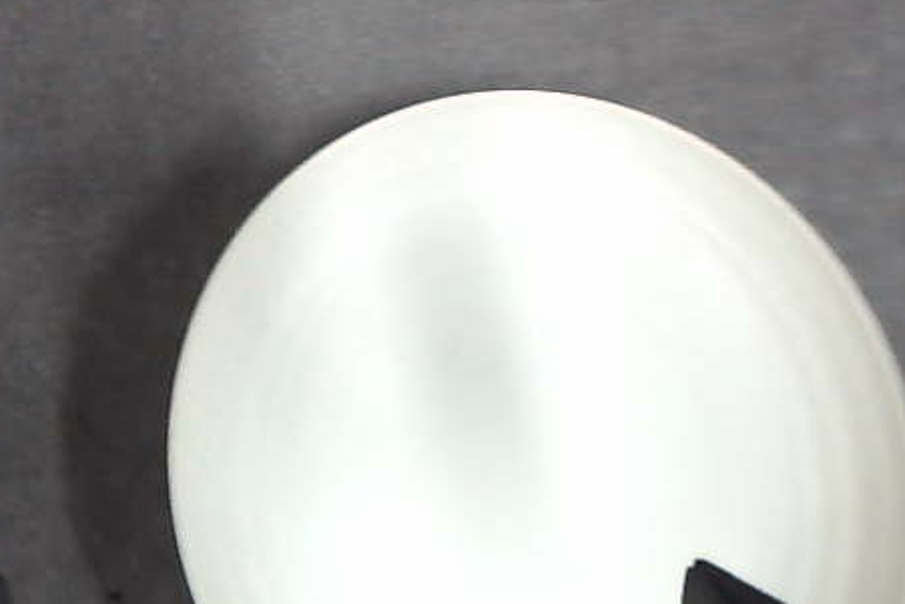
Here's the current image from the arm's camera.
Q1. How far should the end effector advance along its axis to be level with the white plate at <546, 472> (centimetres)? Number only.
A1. 12.9

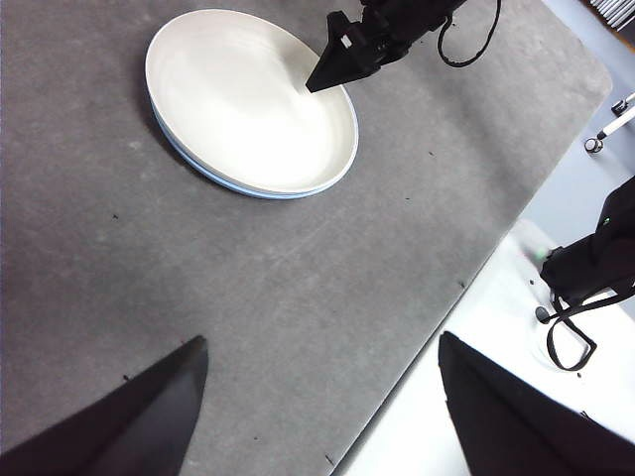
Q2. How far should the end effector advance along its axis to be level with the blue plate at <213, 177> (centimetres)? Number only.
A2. 27.2

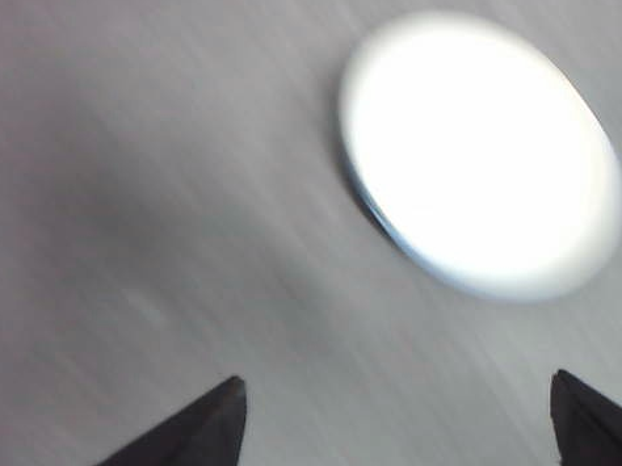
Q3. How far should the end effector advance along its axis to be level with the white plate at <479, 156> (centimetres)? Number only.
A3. 33.1

